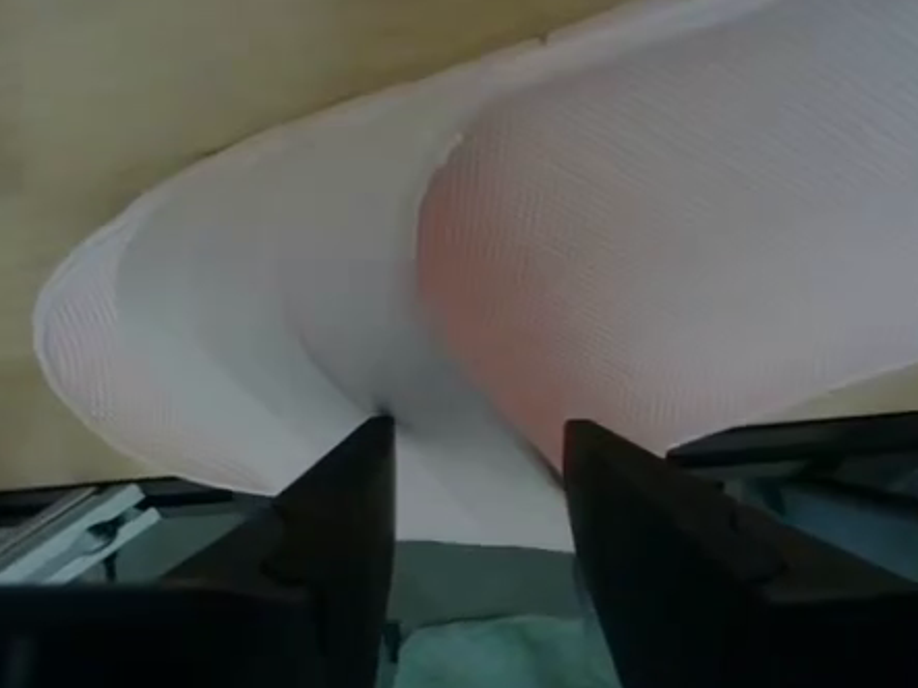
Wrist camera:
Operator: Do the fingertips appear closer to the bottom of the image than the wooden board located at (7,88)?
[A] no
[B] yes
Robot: B
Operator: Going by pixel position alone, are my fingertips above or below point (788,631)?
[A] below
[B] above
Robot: B
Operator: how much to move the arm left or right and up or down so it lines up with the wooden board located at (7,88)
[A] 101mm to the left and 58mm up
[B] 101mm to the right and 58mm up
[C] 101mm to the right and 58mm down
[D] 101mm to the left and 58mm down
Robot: A
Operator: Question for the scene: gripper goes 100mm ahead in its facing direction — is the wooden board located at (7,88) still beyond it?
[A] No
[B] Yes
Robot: A
